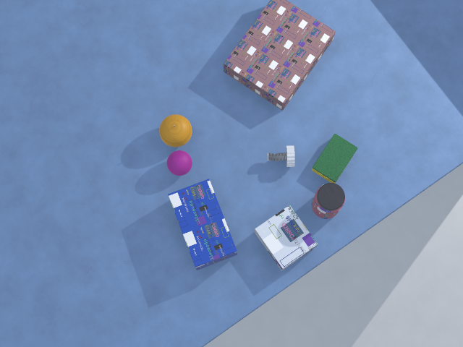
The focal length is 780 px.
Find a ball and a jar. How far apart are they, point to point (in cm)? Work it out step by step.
Ball: pixel (179, 163), depth ≈ 171.0 cm
Jar: pixel (328, 200), depth ≈ 163.8 cm
Difference across the image ≈ 32.5 cm
Depth difference = 171.0 − 163.8 = 7.2 cm
Total distance = √(difference across the image² + depth difference²) = √(32.5² + 7.2²) = 33.3 cm
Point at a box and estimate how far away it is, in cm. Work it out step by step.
Pixel: (278, 52)
Edges: (251, 89), (305, 13)
Span in the image = √((305 − 251)² + (89 − 13)²) = 93 px
True span ≈ 21.6 cm
Depth = focal length × true span ÷ span in the image = 780 × 21.6 ÷ 93 = 181.2 cm
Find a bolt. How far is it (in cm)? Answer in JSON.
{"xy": [284, 156], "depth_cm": 173.9}
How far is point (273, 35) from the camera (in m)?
1.775
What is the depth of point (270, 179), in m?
1.758
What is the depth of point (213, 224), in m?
1.670
